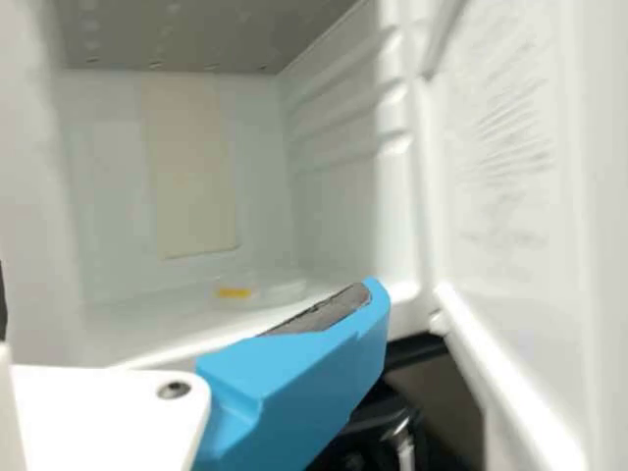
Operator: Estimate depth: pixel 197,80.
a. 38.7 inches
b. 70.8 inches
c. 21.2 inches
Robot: c
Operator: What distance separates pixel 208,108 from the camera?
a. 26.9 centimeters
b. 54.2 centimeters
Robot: b
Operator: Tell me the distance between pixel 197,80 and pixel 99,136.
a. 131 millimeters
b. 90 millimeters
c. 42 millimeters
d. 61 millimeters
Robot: a
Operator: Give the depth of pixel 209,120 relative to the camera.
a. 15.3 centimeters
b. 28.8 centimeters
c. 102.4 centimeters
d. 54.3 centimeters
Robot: d
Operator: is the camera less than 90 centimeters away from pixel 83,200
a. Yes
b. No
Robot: a
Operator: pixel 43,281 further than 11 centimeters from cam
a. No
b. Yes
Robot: b
